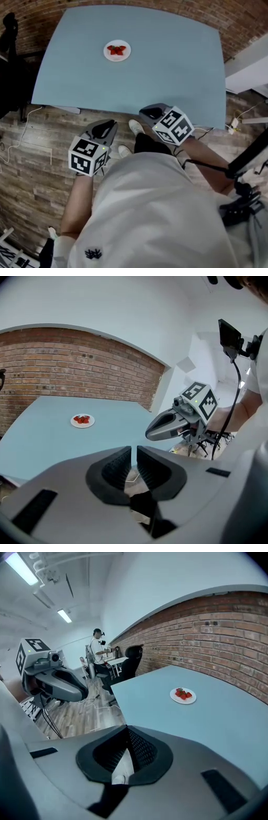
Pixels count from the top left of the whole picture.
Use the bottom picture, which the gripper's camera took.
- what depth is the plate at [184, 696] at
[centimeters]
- Roughly 39.5 centimeters
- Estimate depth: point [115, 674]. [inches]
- Roughly 79.4 inches
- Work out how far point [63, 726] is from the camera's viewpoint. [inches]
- Roughly 45.2 inches
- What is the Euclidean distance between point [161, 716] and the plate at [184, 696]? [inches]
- Roughly 6.9 inches
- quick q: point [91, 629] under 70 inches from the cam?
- No
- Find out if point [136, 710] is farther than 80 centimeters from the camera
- No
